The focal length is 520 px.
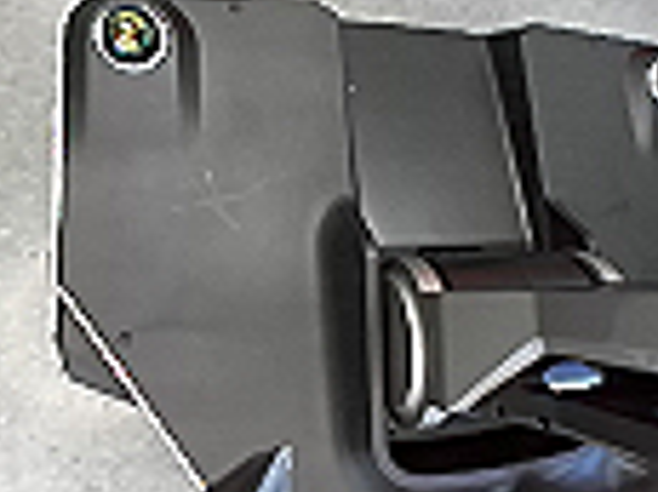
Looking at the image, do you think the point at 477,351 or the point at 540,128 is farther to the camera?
the point at 540,128

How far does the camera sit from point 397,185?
1.591ft

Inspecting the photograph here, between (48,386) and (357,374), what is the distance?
18.35 inches

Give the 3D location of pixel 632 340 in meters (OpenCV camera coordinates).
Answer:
(0.131, 0.041, 0.216)

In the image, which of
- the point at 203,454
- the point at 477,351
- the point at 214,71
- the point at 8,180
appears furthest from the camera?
the point at 8,180

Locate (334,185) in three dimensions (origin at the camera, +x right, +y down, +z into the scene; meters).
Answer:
(0.005, -0.050, 0.434)

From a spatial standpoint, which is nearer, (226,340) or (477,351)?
(477,351)

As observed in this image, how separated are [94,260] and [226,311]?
10.1cm

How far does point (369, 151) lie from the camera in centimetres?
48.8

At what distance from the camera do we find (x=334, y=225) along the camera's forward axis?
42.3 cm

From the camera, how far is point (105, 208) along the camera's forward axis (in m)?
0.397

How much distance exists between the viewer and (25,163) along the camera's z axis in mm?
667

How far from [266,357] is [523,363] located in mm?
194

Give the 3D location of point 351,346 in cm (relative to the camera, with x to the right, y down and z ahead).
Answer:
(1.8, 7.8, 40.6)

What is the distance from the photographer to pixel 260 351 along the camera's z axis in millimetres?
397

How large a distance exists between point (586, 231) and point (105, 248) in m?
0.426

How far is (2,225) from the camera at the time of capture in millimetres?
662

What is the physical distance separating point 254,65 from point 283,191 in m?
0.112

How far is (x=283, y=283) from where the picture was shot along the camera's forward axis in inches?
16.11

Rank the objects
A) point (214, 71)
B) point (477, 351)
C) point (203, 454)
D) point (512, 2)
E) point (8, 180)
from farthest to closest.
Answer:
point (512, 2) > point (8, 180) > point (214, 71) > point (203, 454) > point (477, 351)

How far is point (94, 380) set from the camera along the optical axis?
441 millimetres

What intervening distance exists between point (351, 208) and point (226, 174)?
10.5 centimetres

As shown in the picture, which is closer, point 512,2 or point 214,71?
point 214,71
